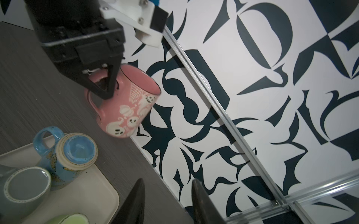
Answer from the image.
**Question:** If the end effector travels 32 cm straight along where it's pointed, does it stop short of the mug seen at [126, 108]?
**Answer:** no

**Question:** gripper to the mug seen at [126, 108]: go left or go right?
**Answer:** left

